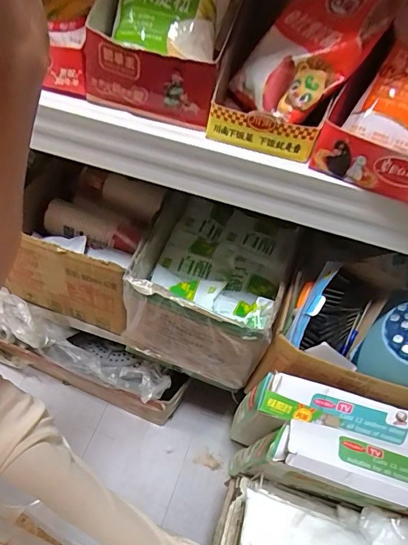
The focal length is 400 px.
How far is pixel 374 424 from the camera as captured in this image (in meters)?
0.544

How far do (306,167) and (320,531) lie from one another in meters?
0.425

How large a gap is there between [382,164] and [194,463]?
60.1 cm

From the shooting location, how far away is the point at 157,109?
1.743ft

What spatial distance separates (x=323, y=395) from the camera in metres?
0.559

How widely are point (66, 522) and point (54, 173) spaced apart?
0.750 metres

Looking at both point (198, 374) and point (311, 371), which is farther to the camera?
point (198, 374)

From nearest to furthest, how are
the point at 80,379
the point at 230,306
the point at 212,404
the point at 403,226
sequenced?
the point at 403,226, the point at 230,306, the point at 80,379, the point at 212,404

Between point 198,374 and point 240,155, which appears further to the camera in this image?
point 198,374

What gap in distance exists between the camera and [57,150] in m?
0.545

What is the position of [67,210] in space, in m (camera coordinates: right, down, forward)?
(-0.256, -0.096, 0.769)

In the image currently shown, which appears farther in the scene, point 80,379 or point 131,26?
point 80,379

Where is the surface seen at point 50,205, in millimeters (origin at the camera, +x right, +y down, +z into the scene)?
(-289, -105, 775)

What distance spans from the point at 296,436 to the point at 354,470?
0.077 m

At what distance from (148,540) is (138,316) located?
37.5 centimetres

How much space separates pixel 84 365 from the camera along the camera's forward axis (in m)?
0.744

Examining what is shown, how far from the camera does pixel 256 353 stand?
59.6 centimetres

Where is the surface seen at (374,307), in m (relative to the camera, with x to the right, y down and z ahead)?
(0.245, 0.068, 0.640)

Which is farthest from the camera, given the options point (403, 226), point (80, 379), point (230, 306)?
point (80, 379)

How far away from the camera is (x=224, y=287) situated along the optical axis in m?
0.714

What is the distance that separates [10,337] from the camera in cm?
75.5

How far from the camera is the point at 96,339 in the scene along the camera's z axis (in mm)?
833

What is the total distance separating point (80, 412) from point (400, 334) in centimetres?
61.5
